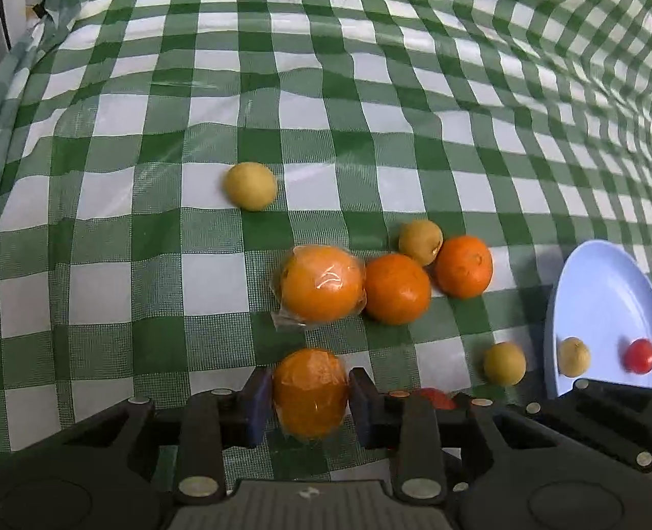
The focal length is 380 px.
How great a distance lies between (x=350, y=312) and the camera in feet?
0.652

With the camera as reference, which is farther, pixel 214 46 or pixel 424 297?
pixel 214 46

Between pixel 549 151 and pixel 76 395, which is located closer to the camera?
pixel 76 395

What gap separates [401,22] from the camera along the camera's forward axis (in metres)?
0.314

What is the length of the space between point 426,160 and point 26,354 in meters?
0.272

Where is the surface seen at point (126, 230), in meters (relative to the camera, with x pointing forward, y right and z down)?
(0.178, -0.104, -0.019)

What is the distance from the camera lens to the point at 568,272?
0.230m

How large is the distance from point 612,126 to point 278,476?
1.780ft

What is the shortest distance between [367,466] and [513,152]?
26.8 cm

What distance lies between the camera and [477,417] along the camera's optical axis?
0.274ft

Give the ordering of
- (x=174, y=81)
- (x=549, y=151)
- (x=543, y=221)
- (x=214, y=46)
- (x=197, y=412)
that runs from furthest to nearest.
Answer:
(x=549, y=151) → (x=543, y=221) → (x=214, y=46) → (x=174, y=81) → (x=197, y=412)

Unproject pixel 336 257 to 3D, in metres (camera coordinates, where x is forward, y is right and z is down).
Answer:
(0.177, 0.005, -0.004)

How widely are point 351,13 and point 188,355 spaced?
0.326 m

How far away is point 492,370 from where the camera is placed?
0.199 m

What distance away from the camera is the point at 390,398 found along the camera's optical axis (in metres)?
0.102

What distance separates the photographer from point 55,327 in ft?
0.486

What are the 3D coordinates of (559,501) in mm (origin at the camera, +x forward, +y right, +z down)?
(47, 42, 41)

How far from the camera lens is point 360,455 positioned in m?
0.171

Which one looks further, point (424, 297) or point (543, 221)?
point (543, 221)

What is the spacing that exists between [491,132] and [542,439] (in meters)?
0.279

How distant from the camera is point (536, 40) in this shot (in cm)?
39.2

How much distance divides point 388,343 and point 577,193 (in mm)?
250

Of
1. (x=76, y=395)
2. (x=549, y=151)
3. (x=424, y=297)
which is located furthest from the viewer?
(x=549, y=151)
